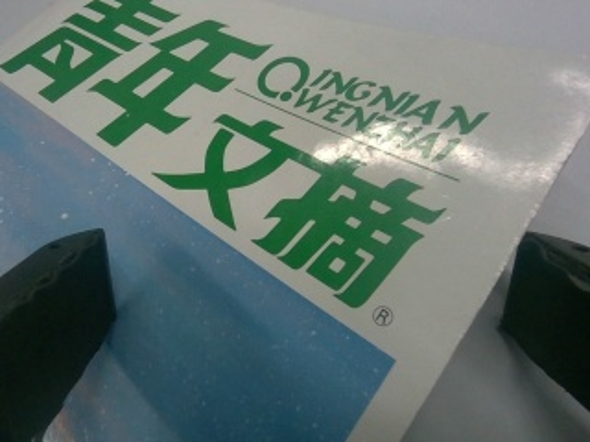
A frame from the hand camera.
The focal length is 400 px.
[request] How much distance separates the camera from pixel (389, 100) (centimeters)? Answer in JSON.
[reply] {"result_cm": 12.6}
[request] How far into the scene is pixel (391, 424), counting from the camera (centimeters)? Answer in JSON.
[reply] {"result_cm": 8.7}
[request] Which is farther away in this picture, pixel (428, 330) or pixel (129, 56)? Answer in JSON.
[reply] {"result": "pixel (129, 56)"}
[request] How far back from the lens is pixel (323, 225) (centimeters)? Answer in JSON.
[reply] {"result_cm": 9.5}
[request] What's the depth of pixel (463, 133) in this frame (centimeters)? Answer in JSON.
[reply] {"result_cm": 11.7}
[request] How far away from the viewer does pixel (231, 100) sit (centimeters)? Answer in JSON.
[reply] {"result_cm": 13.5}
